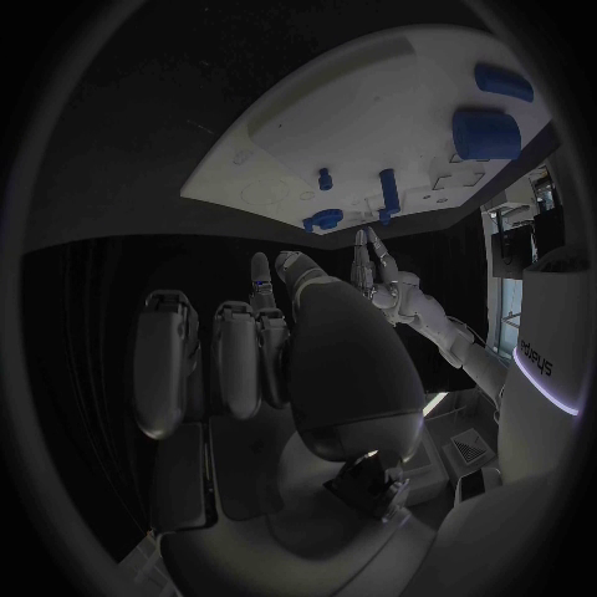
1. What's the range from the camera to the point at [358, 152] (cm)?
Its depth is about 11.7 cm.
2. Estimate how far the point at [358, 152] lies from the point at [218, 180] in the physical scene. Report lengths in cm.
I get 13.7 cm.
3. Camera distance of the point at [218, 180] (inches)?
It's about 5.8 in away.
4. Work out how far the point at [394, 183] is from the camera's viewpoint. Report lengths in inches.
Somewhere near 5.6 in.
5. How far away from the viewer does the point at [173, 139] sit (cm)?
About 8.6 cm from the camera.
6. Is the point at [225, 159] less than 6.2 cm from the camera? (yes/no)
no
